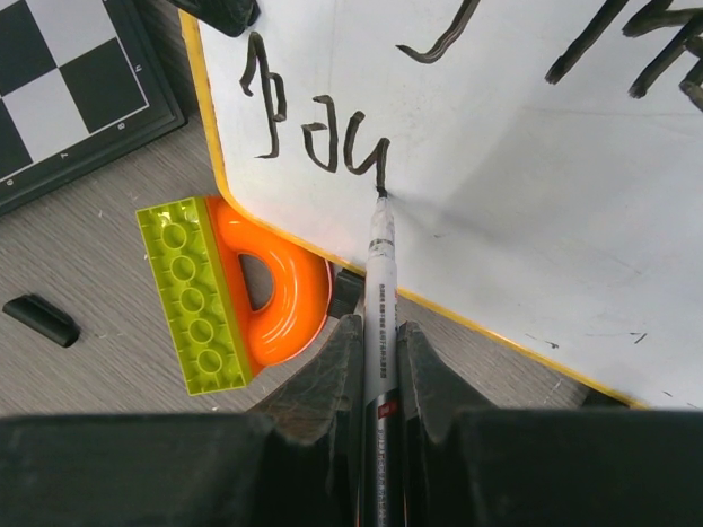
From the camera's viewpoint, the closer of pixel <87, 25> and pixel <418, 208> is pixel <418, 208>.
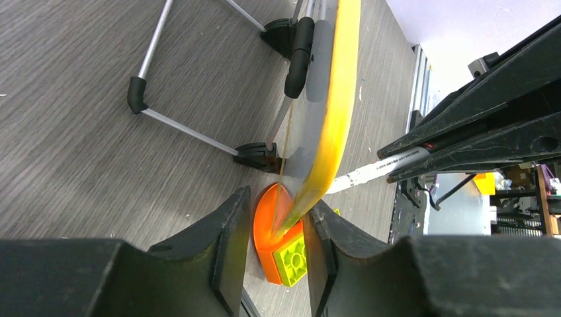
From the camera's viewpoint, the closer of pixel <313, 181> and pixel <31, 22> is pixel <313, 181>.
